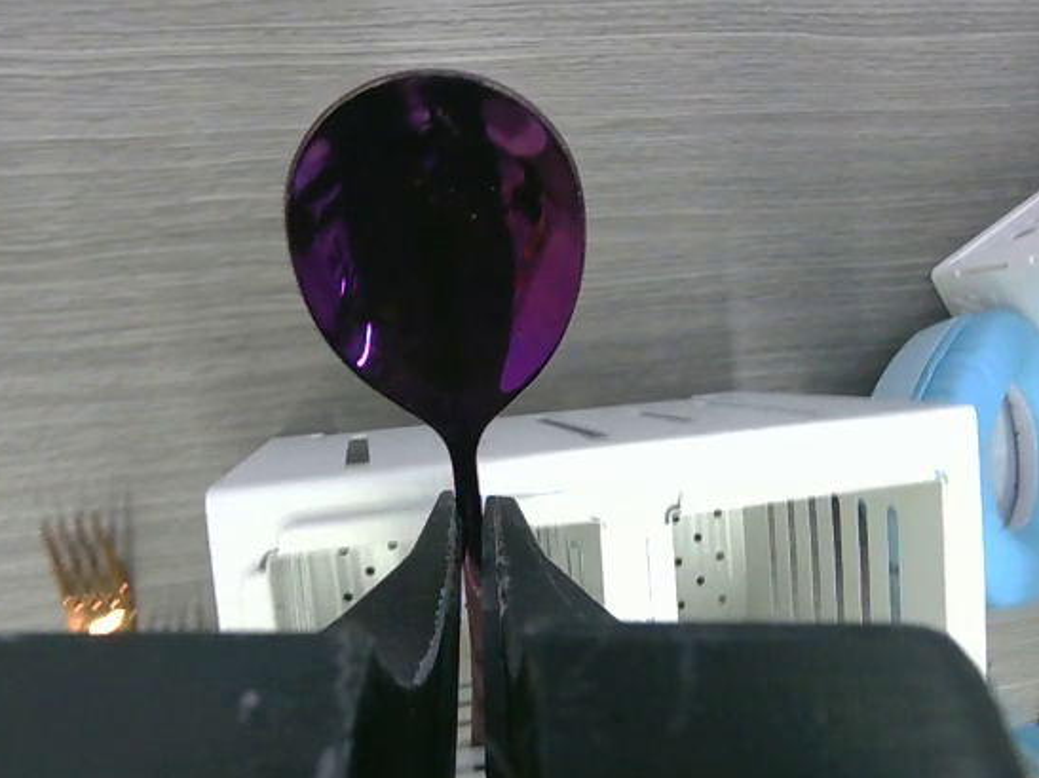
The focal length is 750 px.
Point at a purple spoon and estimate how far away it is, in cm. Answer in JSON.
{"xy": [437, 219], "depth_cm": 11.7}
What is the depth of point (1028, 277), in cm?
28.6
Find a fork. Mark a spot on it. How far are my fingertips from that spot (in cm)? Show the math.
Where the fingertips would meet: at (478, 515), depth ≈ 14.9 cm
Fork: at (82, 547), depth ≈ 27.2 cm
Ahead = object depth − fingertip depth = 27.2 − 14.9 = 12.3 cm
Right of the fingertips ≈ -14.9 cm
Down from the fingertips ≈ 2.7 cm
Straight-line distance = √(ahead² + right² + down²) = √(12.3² + (-14.9)² + 2.7²) = 19.5 cm
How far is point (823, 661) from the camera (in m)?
0.034
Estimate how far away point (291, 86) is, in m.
0.278
